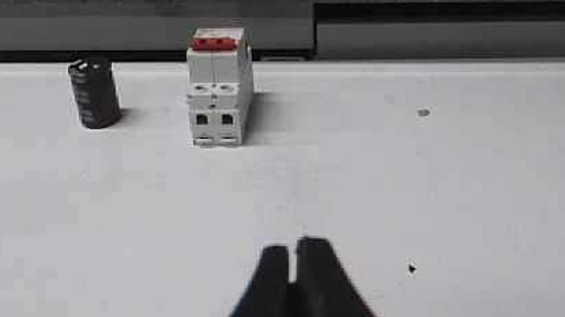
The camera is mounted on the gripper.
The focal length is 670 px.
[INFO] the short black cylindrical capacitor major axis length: 5.2 centimeters
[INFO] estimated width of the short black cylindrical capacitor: 2.8 centimeters
